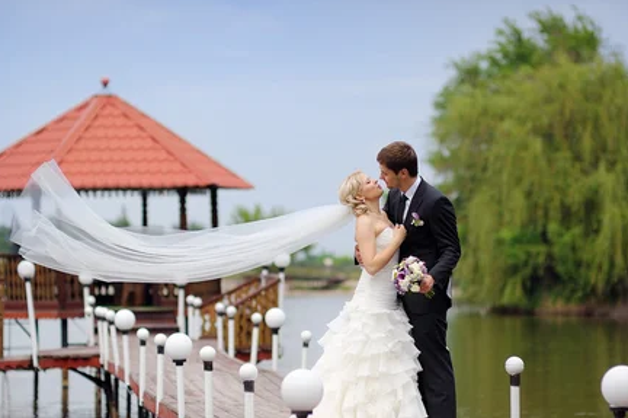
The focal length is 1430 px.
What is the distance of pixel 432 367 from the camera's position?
365 inches

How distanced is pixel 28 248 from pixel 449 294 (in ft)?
14.9

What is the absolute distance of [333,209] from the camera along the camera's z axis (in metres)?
10.5

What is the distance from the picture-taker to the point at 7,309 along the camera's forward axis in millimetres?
23530

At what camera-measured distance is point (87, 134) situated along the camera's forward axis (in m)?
25.7

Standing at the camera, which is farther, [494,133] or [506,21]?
[506,21]

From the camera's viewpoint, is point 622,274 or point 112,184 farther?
point 622,274

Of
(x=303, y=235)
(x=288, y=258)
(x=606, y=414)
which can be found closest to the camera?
(x=303, y=235)

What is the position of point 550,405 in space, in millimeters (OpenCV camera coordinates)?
(3553, 2952, 21529)

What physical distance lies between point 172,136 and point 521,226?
59.3 feet

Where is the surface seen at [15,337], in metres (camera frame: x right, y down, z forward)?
(-7.55, 3.23, 36.19)

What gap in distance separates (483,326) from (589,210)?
17.0ft

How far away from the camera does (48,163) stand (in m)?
12.0

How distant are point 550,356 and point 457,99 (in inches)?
718

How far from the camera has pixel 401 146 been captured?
9127 mm

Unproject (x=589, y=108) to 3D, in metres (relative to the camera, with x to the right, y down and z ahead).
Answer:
(8.11, -2.95, 42.32)

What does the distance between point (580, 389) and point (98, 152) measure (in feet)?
30.2

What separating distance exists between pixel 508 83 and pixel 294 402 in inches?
1569

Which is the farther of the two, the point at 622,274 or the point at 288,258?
the point at 622,274

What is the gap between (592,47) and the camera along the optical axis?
55046mm

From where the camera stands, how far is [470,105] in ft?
149

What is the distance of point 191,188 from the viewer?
25.0 m

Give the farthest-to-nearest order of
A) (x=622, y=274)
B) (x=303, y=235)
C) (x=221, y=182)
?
(x=622, y=274)
(x=221, y=182)
(x=303, y=235)
